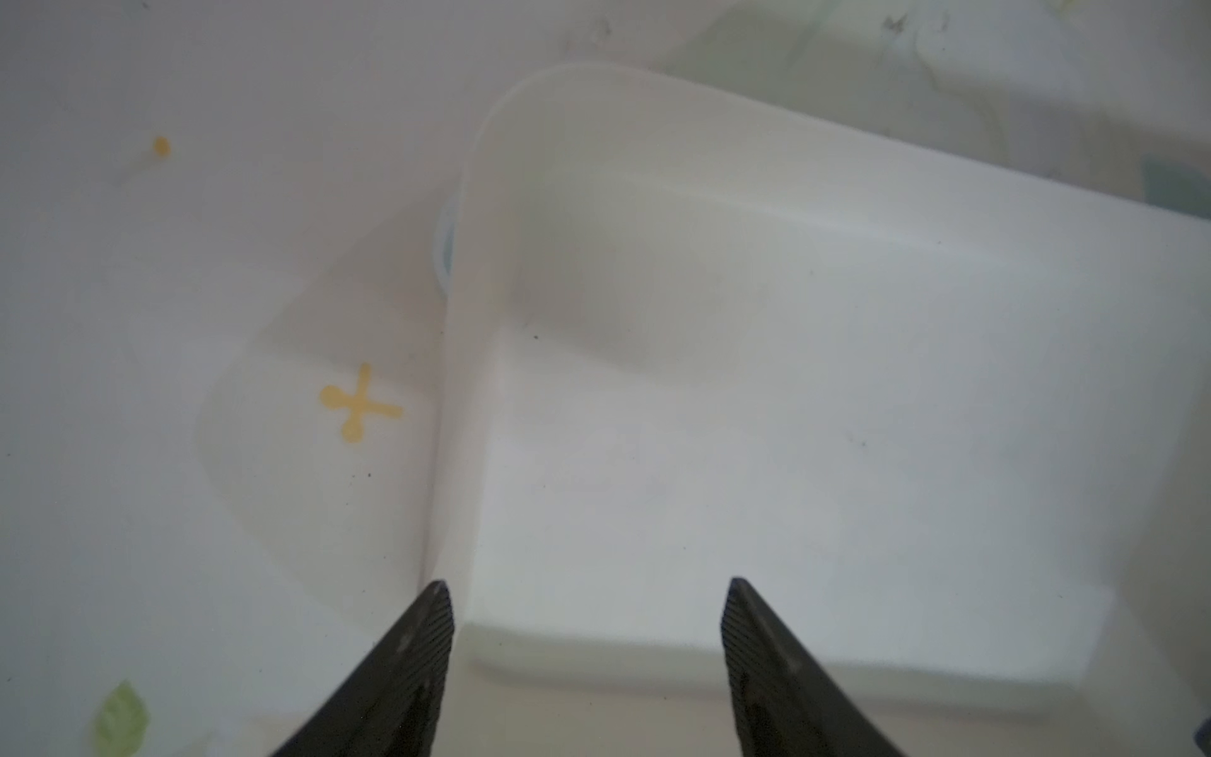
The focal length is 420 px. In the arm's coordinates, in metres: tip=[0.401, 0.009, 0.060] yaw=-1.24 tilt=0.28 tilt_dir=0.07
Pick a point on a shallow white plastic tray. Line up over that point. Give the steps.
Shallow white plastic tray: pixel (826, 361)
Where the gripper would land: (583, 504)
Offset right in the image ≈ 0.079 m
Offset up in the image ≈ 0.044 m
Image right, in the arm's axes = (cos(yaw), sin(yaw)) = (cos(-1.24), sin(-1.24)) = (0.325, -0.946)
Image up, in the arm's axes = (-sin(yaw), cos(yaw)) = (0.946, 0.325)
Move = offset right × image right + offset up × image up = 0.079 × (0.325, -0.946) + 0.044 × (0.946, 0.325) = (0.067, -0.060) m
Goal = tip + move = (0.401, 0.009) + (0.067, -0.060) = (0.468, -0.051) m
Distance to move = √(0.067² + (-0.060)²) = 0.090 m
Already lined up (within 0.02 m)? 0.090 ≥ 0.02, so no
